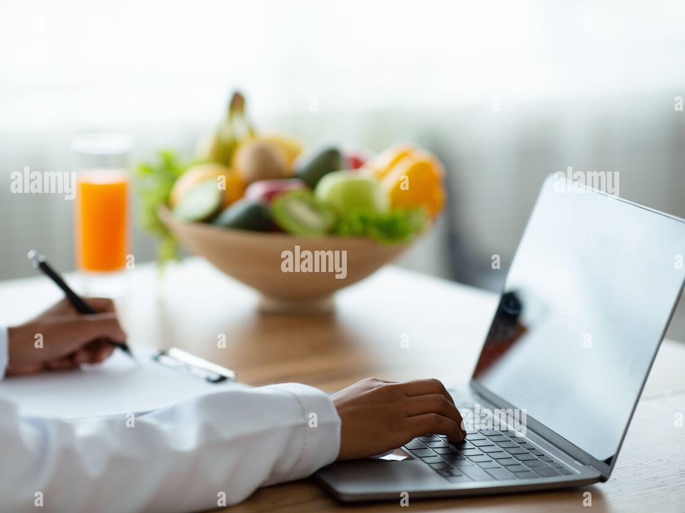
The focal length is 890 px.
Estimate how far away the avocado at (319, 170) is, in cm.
142.9
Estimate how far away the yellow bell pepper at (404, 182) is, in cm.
141.6
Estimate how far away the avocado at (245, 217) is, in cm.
134.9
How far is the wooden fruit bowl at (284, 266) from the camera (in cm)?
136.1
